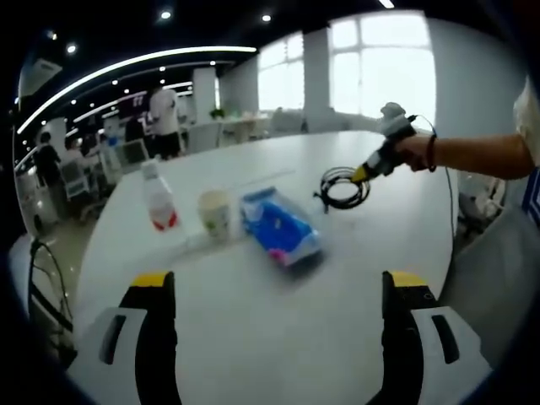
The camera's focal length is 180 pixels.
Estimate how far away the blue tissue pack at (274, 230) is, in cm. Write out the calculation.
Actual span ≈ 6.9 cm
Edges: (261, 244), (292, 213)
Span in the image = √((292 − 261)² + (244 − 213)²) = 44 px
Depth = focal length × actual span ÷ span in the image = 180 × 6.9 ÷ 44 = 28.2 cm
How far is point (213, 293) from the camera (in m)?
0.221
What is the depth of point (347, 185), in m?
0.522
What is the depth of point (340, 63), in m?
2.117
